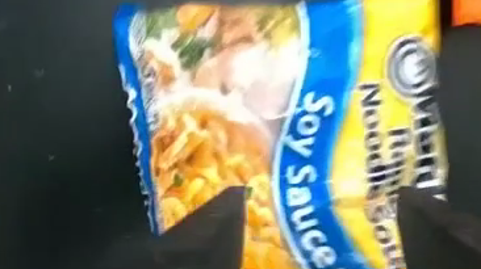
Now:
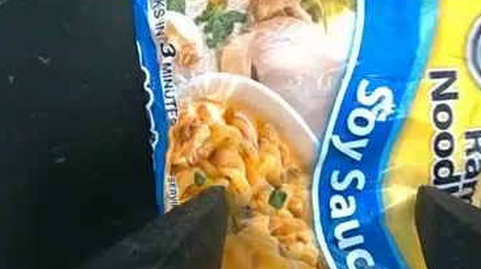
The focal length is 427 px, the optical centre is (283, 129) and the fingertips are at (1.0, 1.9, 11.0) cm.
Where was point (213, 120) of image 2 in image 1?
[190, 128]
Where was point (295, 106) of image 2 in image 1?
[256, 115]
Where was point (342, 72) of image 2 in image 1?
[292, 86]
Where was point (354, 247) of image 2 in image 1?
[309, 228]
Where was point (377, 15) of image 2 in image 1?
[318, 39]
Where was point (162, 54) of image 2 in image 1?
[143, 76]
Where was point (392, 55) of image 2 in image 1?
[331, 72]
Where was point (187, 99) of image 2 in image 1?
[167, 112]
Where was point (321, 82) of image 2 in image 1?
[276, 94]
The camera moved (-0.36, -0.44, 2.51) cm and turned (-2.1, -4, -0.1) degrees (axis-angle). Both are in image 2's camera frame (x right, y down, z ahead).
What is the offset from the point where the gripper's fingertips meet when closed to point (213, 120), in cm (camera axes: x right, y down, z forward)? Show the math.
Same point in image 1: (190, 128)
Lens distortion: small
Corrected for the turn = (190, 128) rotated by (2.1, 4, 0.1) degrees = (221, 112)
Parallax in x = 221 − 213 = 8 px, too small to triangulate
Depth ≈ 10.0 cm
Right of the camera = (x − centre x) × depth ÷ focal length = (213 − 283) × 10.0 ÷ 427 = -1.6 cm
Down from the camera = (y − centre y) × depth ÷ focal length = (120 − 129) × 10.0 ÷ 427 = -0.2 cm
Offset = (right, down, depth) − fingertips = (-1.6, -0.2, 10.0) − (1.0, 1.9, 11.0) = (-2.6, -2.1, -1.0) cm
Between the fingers? no
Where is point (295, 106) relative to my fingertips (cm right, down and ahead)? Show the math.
Same point in image 1: (256, 115)
Lens distortion: small
Corrected for the turn = (256, 115) rotated by (2.1, 4, 0.1) degrees = (286, 99)
Parallax in x = 286 − 295 = -9 px, too small to triangulate
Depth ≈ 10.1 cm
Right of the camera = (x − centre x) × depth ÷ focal length = (295 − 283) × 10.1 ÷ 427 = 0.3 cm
Down from the camera = (y − centre y) × depth ÷ focal length = (106 − 129) × 10.1 ÷ 427 = -0.5 cm
Offset = (right, down, depth) − fingertips = (0.3, -0.5, 10.1) − (1.0, 1.9, 11.0) = (-0.7, -2.4, -0.9) cm
Between the fingers? no
